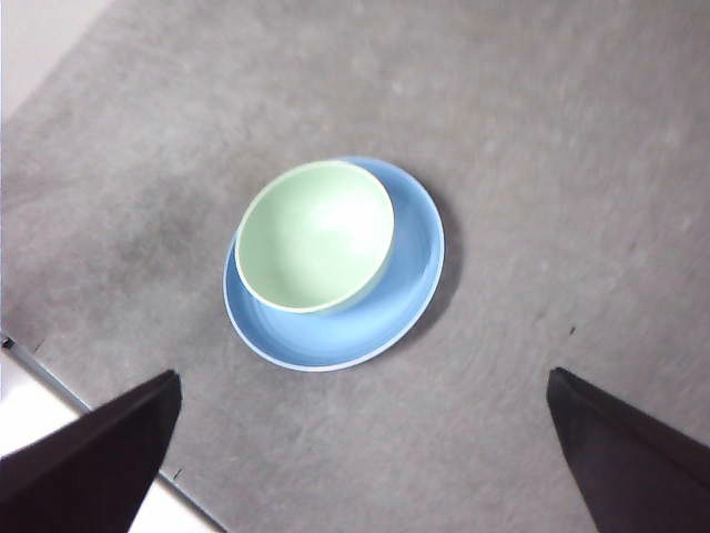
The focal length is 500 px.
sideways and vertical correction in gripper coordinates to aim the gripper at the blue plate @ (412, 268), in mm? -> Right: 40 mm, down: 82 mm.
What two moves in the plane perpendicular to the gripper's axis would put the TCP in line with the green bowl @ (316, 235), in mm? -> Left: 43 mm, down: 67 mm.
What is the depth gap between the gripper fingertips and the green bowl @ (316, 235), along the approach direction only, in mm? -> 325 mm.
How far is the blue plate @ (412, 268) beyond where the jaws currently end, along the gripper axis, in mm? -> 286 mm.
